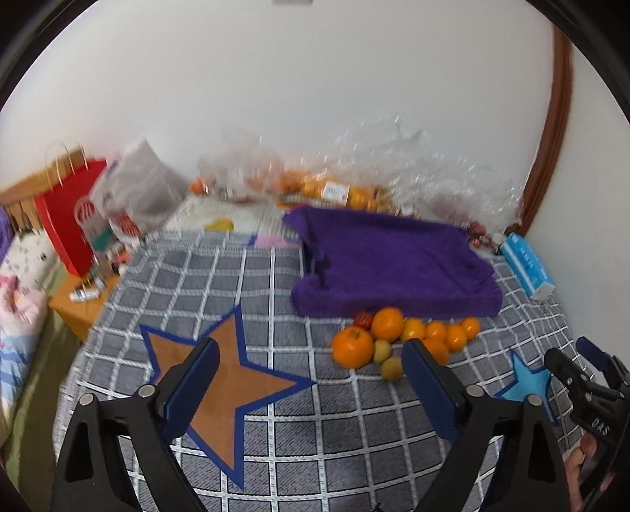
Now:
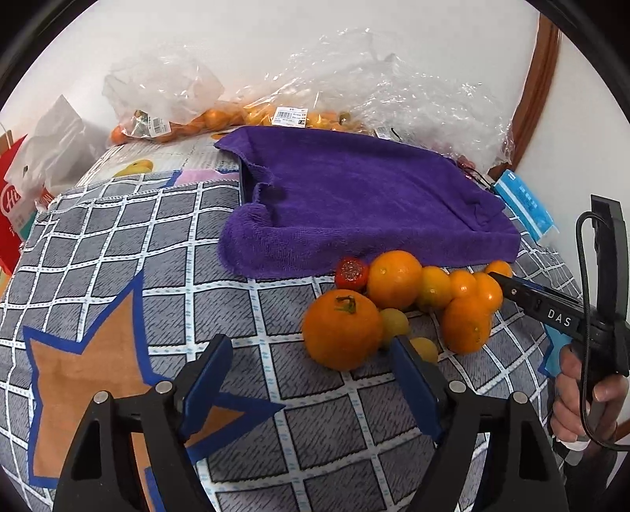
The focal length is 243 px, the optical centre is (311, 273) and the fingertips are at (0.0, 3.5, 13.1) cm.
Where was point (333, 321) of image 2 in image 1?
[348, 342]
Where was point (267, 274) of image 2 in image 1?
[316, 314]
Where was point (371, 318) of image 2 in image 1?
[368, 344]
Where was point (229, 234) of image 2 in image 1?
[296, 292]
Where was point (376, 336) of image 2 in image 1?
[369, 355]
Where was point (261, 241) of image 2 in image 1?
[315, 297]
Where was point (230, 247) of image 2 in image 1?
[296, 299]
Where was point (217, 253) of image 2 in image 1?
[288, 301]
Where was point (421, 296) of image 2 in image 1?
[403, 335]
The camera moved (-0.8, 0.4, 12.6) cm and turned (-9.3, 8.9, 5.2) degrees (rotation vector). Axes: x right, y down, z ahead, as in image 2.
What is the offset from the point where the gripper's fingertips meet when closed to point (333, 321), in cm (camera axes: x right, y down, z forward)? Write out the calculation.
Match in image 1: (348, 342)
Lens distortion: too large to triangulate
Depth ≈ 11.2 cm
Right of the camera = (x − centre x) × depth / focal length = (333 − 311) × 11.2 / 243 = 1.0 cm
Down from the camera = (y − centre y) × depth / focal length = (321 − 273) × 11.2 / 243 = 2.2 cm
From the fingertips = (right, down, depth) − fingertips = (1.0, 2.2, 11.2) − (0.0, 3.5, 13.1) = (1.0, -1.3, -1.9) cm
If I closed now, would that point be between the fingertips? maybe
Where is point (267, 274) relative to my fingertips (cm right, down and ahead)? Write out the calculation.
Match in image 1: (316, 314)
Lens distortion: small
With the camera's turn undone = (316, 314) rotated by (9.3, -8.9, -5.2) degrees = (280, 275)
Parallax in x = 280 − 267 = 13 px
Pixels from centre = 280 − 311 = -31 px
Depth = (focal length × move right − pixels from centre × move ahead) / parallax = (243 × (-0.8) − (-31) × 12.6) / 13 = (-194.4 − (-390.6)) / 13 = 196.2 / 13 = 15.1 cm
Right of the camera = (x − centre x) × depth / focal length = (267 − 311) × 15.1 / 243 = -2.7 cm
Down from the camera = (y − centre y) × depth / focal length = (274 − 273) × 15.1 / 243 = 0.1 cm
From the fingertips = (right, down, depth) − fingertips = (-2.7, 0.1, 15.1) − (0.0, 3.5, 13.1) = (-2.7, -3.4, 2.0) cm
If I closed now, would that point be between the fingertips? no
